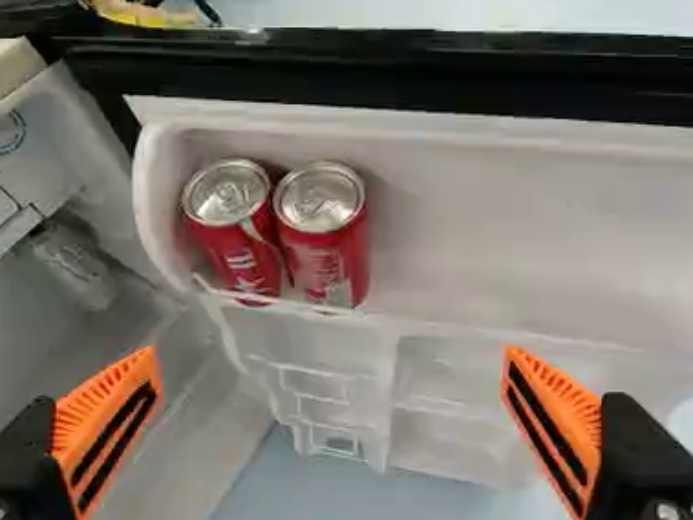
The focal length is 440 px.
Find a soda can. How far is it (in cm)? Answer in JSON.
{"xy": [324, 240], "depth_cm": 24.7}
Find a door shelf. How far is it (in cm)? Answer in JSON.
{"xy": [565, 233], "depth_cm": 27.1}
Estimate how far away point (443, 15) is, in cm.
165.0
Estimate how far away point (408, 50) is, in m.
0.205
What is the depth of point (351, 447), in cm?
79.4
